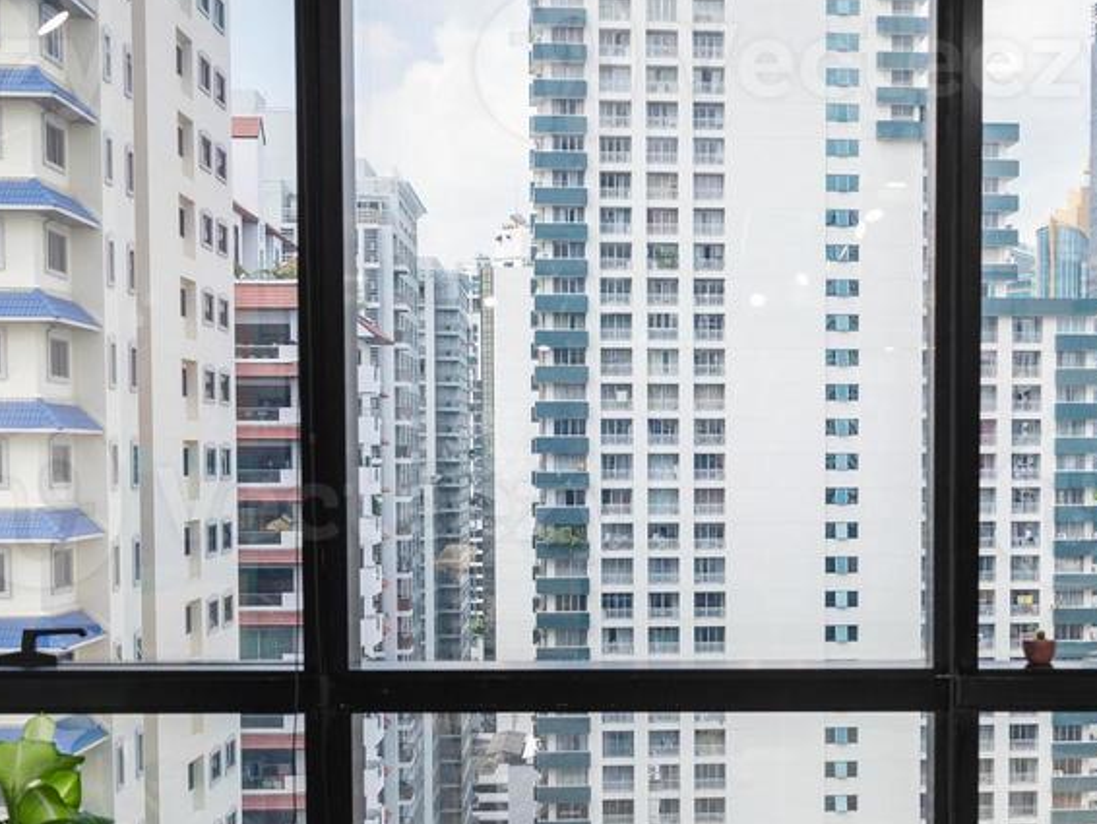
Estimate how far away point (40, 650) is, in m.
3.197
